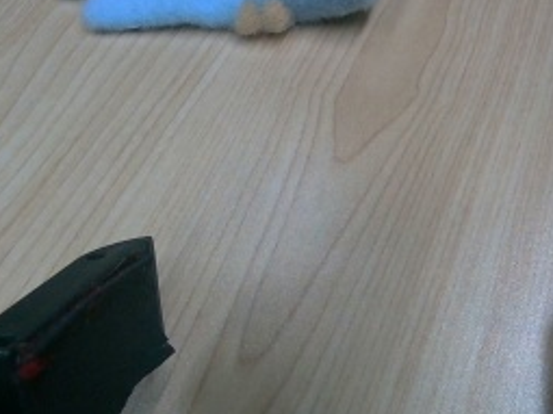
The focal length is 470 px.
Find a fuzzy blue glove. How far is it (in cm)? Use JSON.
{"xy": [254, 9], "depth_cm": 15.2}
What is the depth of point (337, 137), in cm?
13.4
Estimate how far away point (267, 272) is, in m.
0.115
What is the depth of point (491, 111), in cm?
13.5
